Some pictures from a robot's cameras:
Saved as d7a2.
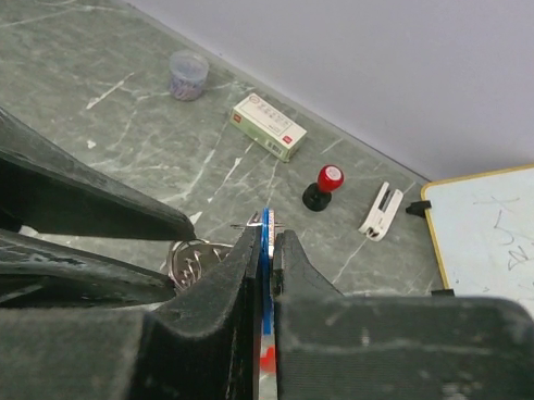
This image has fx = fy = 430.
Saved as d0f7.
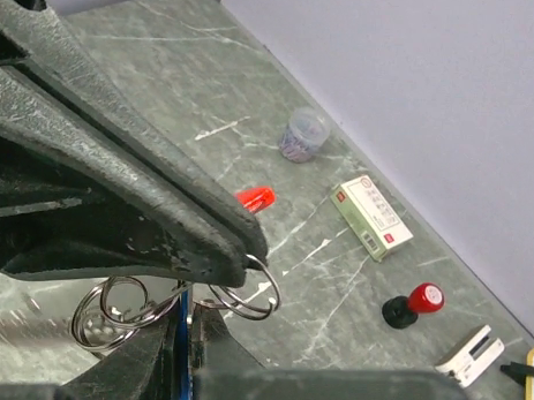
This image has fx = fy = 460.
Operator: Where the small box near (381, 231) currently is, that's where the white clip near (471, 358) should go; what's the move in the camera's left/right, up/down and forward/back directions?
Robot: 10.0cm to the left, then 16.1cm up, then 3.8cm forward
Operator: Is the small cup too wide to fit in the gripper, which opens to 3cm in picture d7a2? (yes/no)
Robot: yes
